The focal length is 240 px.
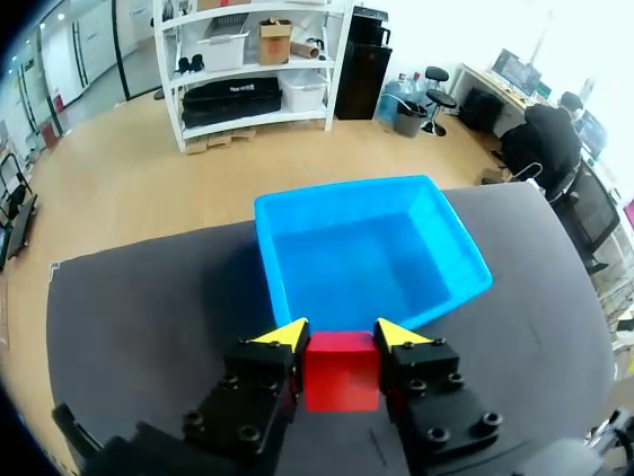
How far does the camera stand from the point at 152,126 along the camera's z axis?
161.9cm

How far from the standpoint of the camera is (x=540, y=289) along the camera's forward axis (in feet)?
0.919

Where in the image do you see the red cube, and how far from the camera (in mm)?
[341, 370], 87 mm

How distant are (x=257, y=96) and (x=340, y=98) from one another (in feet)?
2.152

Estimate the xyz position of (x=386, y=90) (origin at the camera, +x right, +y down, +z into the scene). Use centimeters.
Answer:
(55.9, -124.9, 166.8)

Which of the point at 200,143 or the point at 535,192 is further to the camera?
the point at 200,143

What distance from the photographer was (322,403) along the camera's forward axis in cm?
8.3

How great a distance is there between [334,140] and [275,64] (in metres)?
0.705

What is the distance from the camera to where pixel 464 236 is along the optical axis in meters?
0.240

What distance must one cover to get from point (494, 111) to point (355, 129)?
178.6cm

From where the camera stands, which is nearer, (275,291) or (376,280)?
(275,291)

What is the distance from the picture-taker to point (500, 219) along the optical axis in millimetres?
361

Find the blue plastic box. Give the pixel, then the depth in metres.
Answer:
(367, 249), 0.297 metres

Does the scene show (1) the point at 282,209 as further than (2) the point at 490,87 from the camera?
No

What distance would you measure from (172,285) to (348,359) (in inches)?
10.06

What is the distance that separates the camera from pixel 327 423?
187mm

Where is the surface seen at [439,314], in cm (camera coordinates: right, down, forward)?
(10.8, 7.0, 18.5)

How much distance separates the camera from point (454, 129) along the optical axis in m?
2.030

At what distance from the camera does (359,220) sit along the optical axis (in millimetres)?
316
